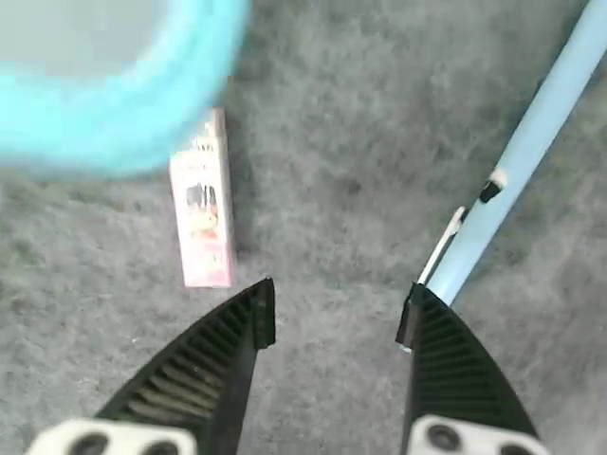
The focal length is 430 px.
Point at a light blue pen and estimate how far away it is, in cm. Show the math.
Pixel: (531, 142)
Opposite edges: (509, 141), (540, 160)
Size in pixels = sqrt((540 - 509)**2 + (160 - 141)**2) = 36 px
True size ~ 1.1 cm
Depth = focal length * true size / size in pixels = 430 * 1.1 / 36 = 13.1 cm
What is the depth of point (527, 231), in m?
0.154
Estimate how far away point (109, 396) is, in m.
0.190
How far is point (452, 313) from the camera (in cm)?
11.4
